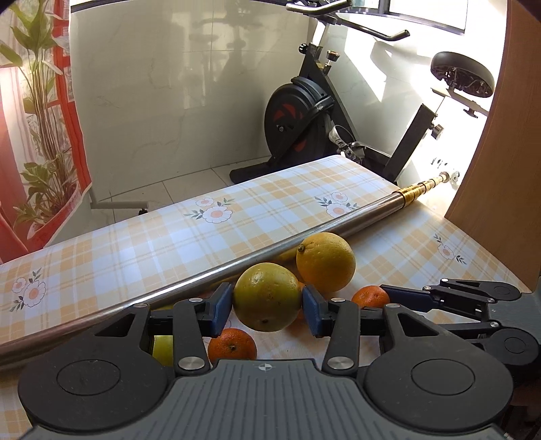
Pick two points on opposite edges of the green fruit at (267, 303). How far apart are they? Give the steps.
True size ≈ 4.1 cm
Edges: (267, 262), (267, 331)
Apparent size = 331 - 262 = 69 px
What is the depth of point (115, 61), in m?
0.773
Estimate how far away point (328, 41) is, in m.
1.049
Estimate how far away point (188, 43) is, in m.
0.914
